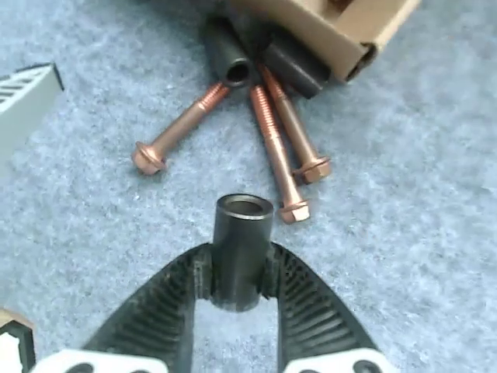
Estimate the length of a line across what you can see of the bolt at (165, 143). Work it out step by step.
Real span ≈ 5.2 cm
Endpoints: (136, 166), (215, 106)
Apparent span = √((215 − 136)² + (166 − 106)²) = 99 px
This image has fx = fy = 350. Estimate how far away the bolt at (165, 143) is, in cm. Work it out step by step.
Depth = focal length × real span / apparent span = 350 × 5.2 / 99 = 18.4 cm
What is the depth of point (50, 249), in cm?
20.3
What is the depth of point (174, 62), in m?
0.190
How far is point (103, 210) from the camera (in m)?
0.199
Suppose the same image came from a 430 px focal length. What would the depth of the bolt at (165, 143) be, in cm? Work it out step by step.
Depth = focal length × real span / apparent span = 430 × 5.2 / 99 = 22.6 cm
